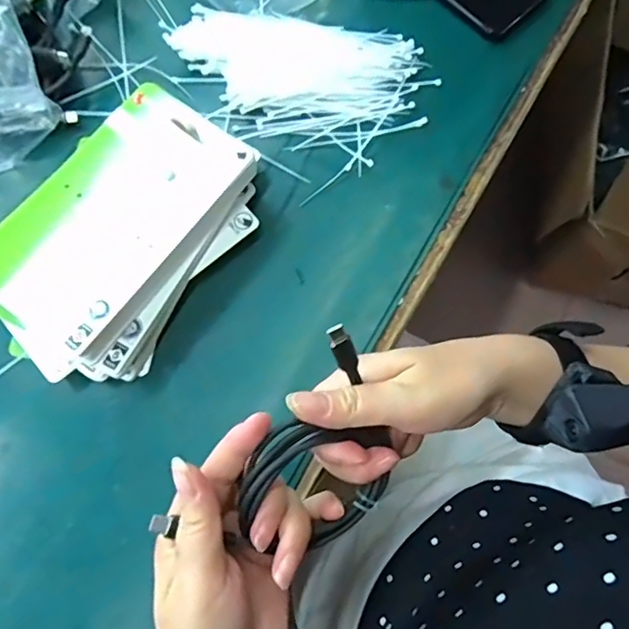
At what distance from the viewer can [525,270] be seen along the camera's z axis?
1133mm

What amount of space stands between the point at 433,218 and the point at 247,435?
0.23m

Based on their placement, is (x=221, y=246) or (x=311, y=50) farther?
(x=311, y=50)

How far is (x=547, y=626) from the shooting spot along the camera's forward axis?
249 millimetres

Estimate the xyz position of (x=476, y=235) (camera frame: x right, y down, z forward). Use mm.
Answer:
(361, -175, 1145)

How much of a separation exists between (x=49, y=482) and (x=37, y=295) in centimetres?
12.3

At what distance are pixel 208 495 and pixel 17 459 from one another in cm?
19.1

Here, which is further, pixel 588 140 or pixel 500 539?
pixel 588 140

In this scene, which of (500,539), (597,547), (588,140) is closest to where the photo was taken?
(597,547)

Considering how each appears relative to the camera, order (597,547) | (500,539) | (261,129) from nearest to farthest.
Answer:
(597,547) → (500,539) → (261,129)

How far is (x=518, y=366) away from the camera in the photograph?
27.4cm

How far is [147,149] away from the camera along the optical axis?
1.269 feet

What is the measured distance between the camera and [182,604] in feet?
0.80

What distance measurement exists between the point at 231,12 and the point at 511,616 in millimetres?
482

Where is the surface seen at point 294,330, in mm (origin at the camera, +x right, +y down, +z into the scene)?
(-13, 12, 397)

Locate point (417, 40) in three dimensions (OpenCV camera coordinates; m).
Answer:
(0.089, -0.232, 0.450)

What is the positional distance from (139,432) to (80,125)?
0.819 feet

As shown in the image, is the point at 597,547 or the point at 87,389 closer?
the point at 597,547

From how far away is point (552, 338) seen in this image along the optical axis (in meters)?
0.31

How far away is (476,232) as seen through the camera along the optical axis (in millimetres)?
1144

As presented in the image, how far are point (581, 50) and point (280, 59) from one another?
74.2 cm

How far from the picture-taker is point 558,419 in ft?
0.87

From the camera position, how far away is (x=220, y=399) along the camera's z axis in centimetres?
38.8
